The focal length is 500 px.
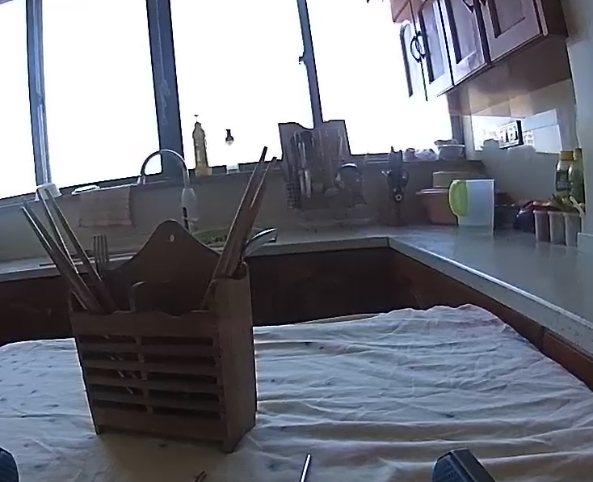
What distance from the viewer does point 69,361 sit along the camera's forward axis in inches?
24.53

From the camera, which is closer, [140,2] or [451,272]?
[451,272]

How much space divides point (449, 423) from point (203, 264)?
0.823ft

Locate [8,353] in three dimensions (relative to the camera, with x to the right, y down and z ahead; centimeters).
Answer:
(-45.1, 17.0, 67.5)

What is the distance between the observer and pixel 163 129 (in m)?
2.163

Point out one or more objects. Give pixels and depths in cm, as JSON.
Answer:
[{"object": "wooden holder", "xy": [167, 366], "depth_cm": 37.7}, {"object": "clothed worktop", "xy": [454, 399], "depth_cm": 43.6}]

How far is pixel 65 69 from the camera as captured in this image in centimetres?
215.4

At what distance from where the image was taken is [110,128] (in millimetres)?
2182

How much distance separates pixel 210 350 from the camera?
1.198 ft

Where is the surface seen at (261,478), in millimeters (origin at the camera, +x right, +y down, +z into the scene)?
(-22, 168, 325)

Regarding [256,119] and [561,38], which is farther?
[256,119]

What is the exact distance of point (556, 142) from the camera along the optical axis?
1374 millimetres

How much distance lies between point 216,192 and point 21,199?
3.145 ft

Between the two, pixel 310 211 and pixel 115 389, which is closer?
pixel 115 389

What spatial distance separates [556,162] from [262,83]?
1316 mm

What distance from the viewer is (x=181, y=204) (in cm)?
199.4

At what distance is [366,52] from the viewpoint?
86.02 inches

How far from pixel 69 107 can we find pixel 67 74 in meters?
0.171
